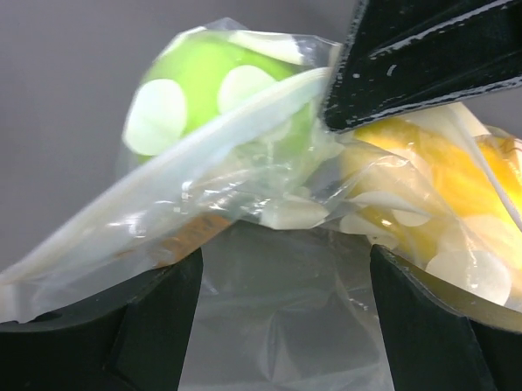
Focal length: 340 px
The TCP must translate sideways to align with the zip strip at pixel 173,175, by 3.9 centimeters to the left.
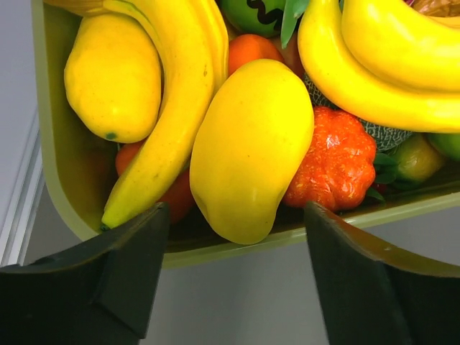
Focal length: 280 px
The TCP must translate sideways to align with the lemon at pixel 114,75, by 8.0 centimeters to the left.
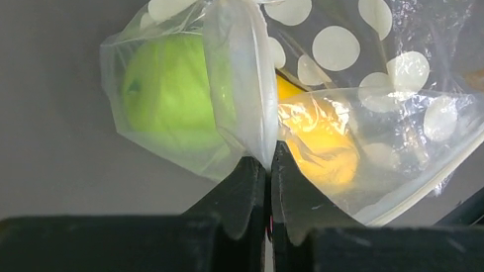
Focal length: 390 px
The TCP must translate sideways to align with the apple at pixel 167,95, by 5.9 centimeters to the left.
